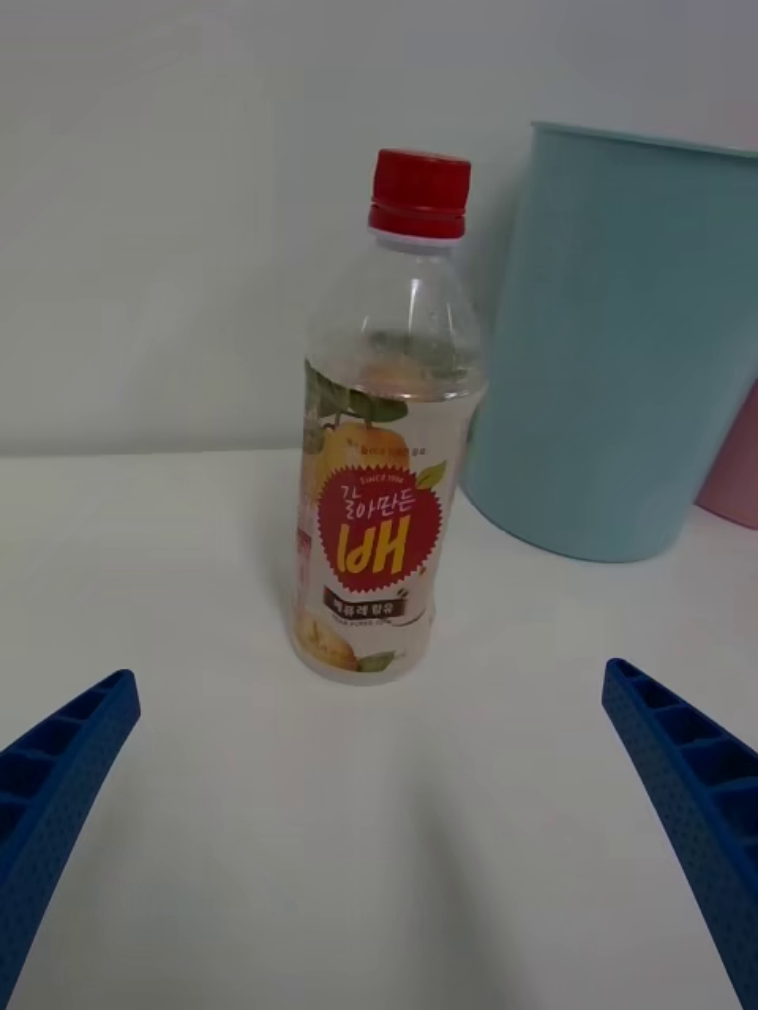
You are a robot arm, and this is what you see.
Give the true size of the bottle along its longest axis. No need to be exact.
Around 21 cm, longest side.
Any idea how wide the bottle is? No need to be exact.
6 cm wide.
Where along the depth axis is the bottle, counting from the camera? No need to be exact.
It's roughly 22 cm from the lens.
